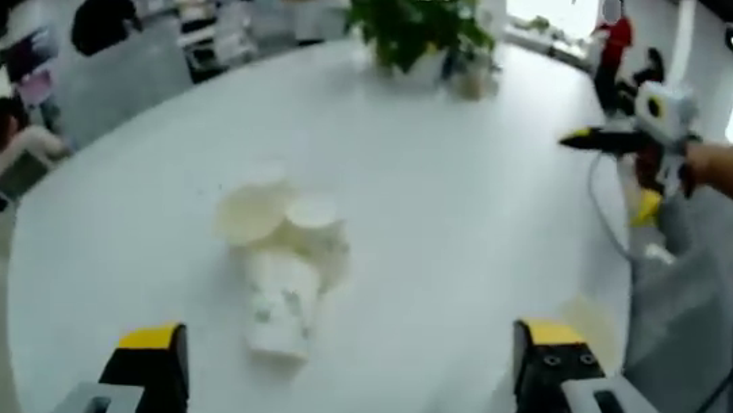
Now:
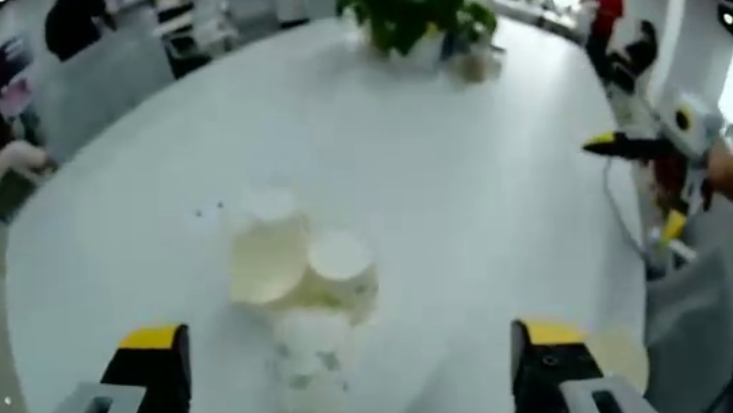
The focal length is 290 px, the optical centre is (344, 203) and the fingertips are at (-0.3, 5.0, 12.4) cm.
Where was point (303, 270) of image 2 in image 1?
[280, 221]
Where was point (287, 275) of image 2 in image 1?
[266, 228]
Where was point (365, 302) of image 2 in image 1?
[335, 262]
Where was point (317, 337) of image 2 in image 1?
[283, 276]
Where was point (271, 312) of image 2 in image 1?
[248, 256]
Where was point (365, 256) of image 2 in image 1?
[337, 215]
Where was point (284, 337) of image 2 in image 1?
[257, 277]
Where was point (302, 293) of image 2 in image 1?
[276, 242]
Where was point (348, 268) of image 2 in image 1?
[318, 220]
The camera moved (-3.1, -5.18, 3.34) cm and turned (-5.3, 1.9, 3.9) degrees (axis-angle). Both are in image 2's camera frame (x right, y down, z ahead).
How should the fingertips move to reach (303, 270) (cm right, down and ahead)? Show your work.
Same point in image 1: (280, 221)
Lens distortion: small
With the camera's turn undone = (280, 221) rotated by (5.3, -1.9, -3.9) degrees = (270, 199)
Disparity in y = 199 − 270 = -71 px
Pixels from centre = 199 − 203 = -4 px
Depth = (focal length × move down − pixels from centre × move ahead) / disparity = (290 × (-5.18) − (-4) × 3.34) / (-71) = (-1502.2 − (-13.36)) / (-71) = -1488.84 / (-71) = 21.0 cm
Right of the camera ≈ -3.0 cm
Down from the camera ≈ 5.0 cm
From the fingertips = (right, down, depth) − fingertips = (-3.0, 5.0, 21.0) − (-0.3, 5.0, 12.4) = (-2.7, 0.0, 8.6) cm
If I closed now, would that point be between the fingertips? no
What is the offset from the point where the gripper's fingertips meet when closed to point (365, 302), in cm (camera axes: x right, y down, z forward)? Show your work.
Same point in image 1: (335, 262)
Lens distortion: small
With the camera's turn undone = (335, 262) rotated by (5.3, -1.9, -3.9) degrees = (329, 235)
Disparity in y = 235 − 302 = -67 px
Pixels from centre = 235 − 203 = 32 px
Depth = (focal length × move down − pixels from centre × move ahead) / disparity = (290 × (-5.18) − 32 × 3.34) / (-67) = (-1502.2 − 106.88) / (-67) = -1609.08 / (-67) = 24.0 cm
Right of the camera ≈ 1.9 cm
Down from the camera ≈ 8.6 cm
From the fingertips = (right, down, depth) − fingertips = (1.9, 8.6, 24.0) − (-0.3, 5.0, 12.4) = (2.2, 3.6, 11.6) cm
If I closed now, would that point be between the fingertips? no
